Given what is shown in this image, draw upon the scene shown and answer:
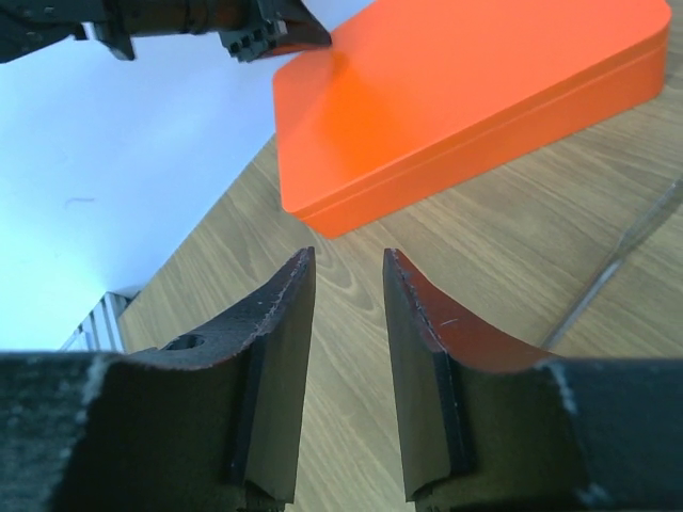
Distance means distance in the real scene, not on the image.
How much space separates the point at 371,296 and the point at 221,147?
1.072ft

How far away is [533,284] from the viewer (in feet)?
1.122

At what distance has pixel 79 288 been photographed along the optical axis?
1.907 feet

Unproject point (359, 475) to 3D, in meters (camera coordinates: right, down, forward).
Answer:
(0.011, 0.178, 0.342)

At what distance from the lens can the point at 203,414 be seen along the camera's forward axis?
54 millimetres

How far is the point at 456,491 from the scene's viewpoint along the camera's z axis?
0.062 meters

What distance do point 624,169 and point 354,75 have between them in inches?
10.79

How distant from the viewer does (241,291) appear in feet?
1.688

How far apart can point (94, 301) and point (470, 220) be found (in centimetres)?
53.7

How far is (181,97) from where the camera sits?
20.48 inches

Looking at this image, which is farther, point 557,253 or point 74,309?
point 74,309

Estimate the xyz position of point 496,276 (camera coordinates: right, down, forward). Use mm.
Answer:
(130, 15, 361)

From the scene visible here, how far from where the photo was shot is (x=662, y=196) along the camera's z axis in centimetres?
32.3

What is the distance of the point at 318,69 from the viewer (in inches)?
19.15

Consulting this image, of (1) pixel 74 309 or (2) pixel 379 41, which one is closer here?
(2) pixel 379 41

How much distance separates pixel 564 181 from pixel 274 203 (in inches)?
13.73

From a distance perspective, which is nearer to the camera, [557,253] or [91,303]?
[557,253]

